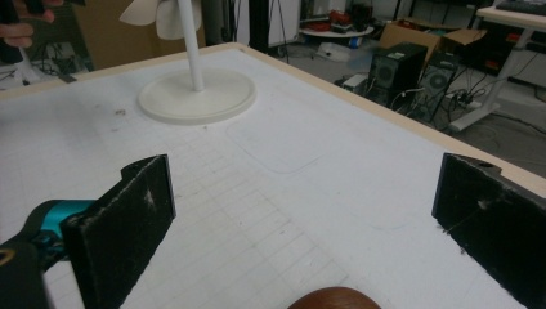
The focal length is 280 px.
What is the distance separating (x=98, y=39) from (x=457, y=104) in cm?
226.2

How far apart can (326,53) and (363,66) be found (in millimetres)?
371

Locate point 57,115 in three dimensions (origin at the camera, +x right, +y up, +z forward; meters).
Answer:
(-0.357, 0.064, 0.458)

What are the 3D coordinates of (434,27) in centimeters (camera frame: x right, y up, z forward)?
(135.9, 106.4, 234.4)

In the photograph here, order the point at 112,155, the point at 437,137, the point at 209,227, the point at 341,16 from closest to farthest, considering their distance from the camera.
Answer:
1. the point at 209,227
2. the point at 112,155
3. the point at 437,137
4. the point at 341,16

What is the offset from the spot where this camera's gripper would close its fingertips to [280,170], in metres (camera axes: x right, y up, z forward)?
(-0.001, -0.015, 0.247)

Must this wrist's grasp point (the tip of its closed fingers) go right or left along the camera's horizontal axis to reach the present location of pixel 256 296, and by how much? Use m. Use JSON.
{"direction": "left", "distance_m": 0.023}

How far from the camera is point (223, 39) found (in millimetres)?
2181

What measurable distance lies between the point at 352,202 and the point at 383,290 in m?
0.10

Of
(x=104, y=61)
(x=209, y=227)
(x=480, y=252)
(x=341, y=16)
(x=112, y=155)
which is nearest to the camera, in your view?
(x=480, y=252)

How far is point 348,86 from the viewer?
172.8cm

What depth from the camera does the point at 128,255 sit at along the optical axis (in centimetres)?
6.6

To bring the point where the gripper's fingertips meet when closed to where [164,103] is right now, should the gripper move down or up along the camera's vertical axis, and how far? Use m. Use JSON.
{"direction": "up", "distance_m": 0.091}

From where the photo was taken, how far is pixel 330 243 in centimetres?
27.6

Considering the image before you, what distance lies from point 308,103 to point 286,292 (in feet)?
1.12

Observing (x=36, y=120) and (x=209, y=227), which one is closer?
(x=209, y=227)

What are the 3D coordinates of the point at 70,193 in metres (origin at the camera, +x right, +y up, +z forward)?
(-0.235, -0.046, 0.320)

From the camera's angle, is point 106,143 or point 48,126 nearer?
point 106,143

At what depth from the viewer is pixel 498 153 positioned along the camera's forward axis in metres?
1.46

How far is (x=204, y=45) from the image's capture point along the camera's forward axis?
6.573 ft

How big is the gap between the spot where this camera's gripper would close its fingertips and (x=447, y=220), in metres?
0.05

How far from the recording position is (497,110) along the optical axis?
1.83 meters

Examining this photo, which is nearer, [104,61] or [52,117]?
[52,117]

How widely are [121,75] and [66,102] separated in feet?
0.43

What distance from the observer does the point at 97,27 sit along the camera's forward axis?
1566mm

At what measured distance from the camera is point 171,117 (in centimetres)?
43.6

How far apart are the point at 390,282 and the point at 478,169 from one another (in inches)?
8.39
